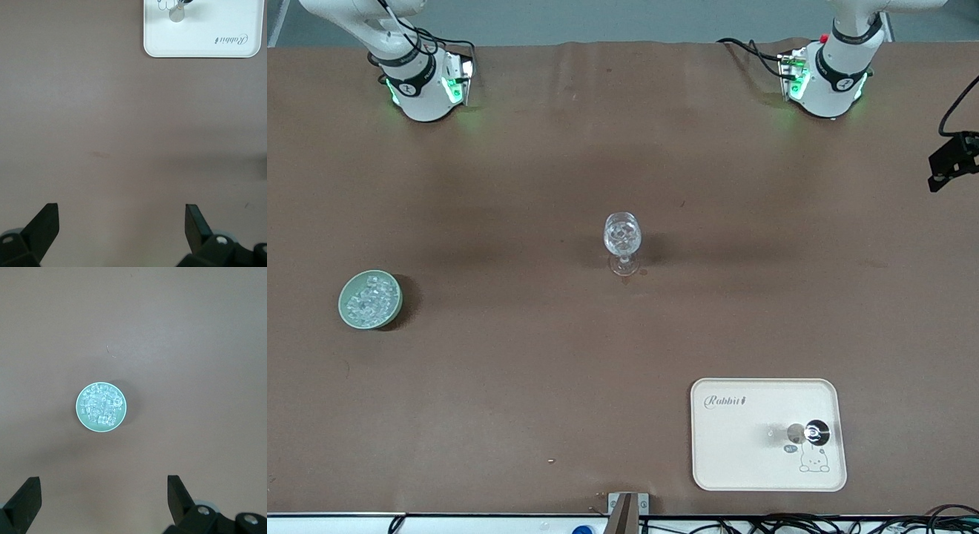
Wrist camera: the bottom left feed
<question>Checking: how far is the surface at column 52, row 502 from my camera right now?</question>
<answer>Approx. 64.4 cm</answer>
<question>Straight-line distance, the bowl at column 101, row 407 to the surface at column 260, row 325?</question>
<answer>Approx. 49.7 cm</answer>
<question>Report the point-to-point distance between the surface at column 52, row 502 and the surface at column 117, row 333.</question>
<answer>Approx. 54.1 cm</answer>
<question>What's the depth of the surface at column 85, row 475 in this frame?</question>
<answer>Approx. 64.1 cm</answer>
<question>Need depth of the surface at column 91, row 351 from the camera.</question>
<answer>Approx. 59.6 cm</answer>
<question>Find the depth of the surface at column 78, row 300.</question>
<answer>Approx. 57.6 cm</answer>
